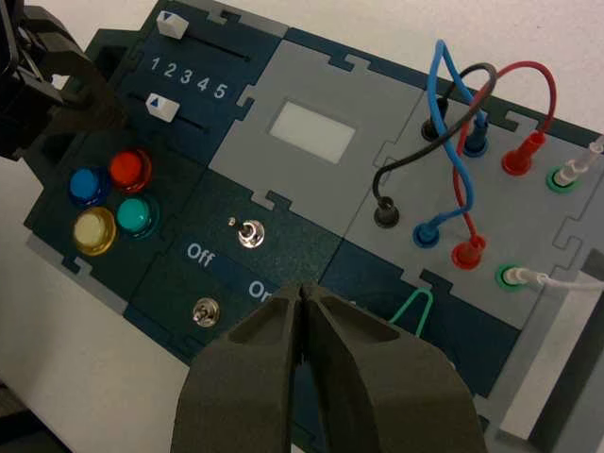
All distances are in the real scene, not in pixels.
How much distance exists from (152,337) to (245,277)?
0.227 ft

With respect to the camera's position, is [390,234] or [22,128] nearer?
[22,128]

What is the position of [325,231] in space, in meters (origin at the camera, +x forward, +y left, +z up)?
(0.231, -0.013, -0.003)

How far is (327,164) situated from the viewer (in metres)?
0.240

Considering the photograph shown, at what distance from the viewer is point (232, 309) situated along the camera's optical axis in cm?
23.2

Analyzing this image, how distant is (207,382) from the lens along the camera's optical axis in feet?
0.234

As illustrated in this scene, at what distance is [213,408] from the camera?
6.8 centimetres

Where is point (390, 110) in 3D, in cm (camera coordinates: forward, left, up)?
(23.9, -5.1, 6.8)

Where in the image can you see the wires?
(461, 143)

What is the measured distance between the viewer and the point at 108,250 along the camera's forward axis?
25.6 centimetres

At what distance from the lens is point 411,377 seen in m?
0.077

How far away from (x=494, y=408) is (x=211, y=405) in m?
0.176

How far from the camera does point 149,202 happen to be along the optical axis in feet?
0.844

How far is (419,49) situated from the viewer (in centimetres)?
33.7

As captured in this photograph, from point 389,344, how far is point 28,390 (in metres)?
0.384

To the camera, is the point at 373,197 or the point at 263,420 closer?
the point at 263,420

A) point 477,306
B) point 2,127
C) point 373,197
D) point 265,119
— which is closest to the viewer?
point 2,127

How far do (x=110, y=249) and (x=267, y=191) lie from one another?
0.367 ft
